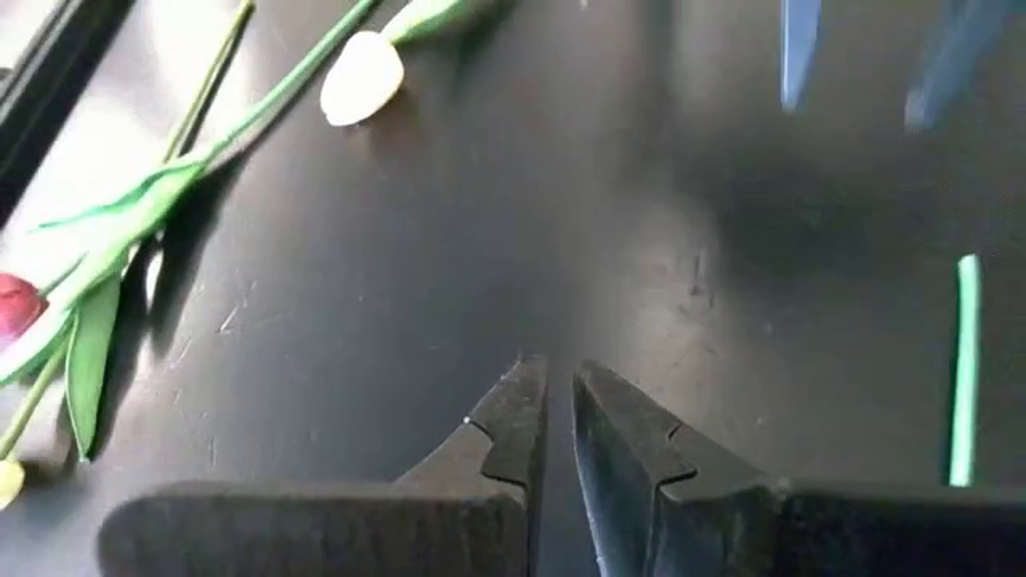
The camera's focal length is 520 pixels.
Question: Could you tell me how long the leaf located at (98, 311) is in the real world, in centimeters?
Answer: about 6.9 centimeters

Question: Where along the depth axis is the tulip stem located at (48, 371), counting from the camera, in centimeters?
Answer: about 23.0 centimeters

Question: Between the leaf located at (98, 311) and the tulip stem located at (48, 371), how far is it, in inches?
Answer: about 1.2 inches

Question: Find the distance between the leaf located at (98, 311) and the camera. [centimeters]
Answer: about 23.9 centimeters

